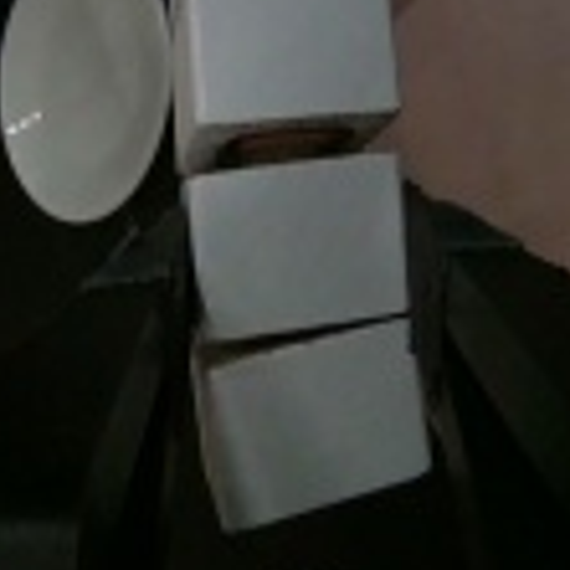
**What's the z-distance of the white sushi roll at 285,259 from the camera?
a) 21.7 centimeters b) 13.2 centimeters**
b

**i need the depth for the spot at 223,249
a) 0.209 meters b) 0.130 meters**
b

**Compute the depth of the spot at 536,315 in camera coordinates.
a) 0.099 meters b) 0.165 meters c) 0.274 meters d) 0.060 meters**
a

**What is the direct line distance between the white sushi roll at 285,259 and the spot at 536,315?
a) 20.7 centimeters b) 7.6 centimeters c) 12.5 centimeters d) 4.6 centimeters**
d

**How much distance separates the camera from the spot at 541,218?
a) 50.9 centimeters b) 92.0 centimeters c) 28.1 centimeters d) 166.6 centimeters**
c

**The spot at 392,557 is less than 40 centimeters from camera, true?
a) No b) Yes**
b

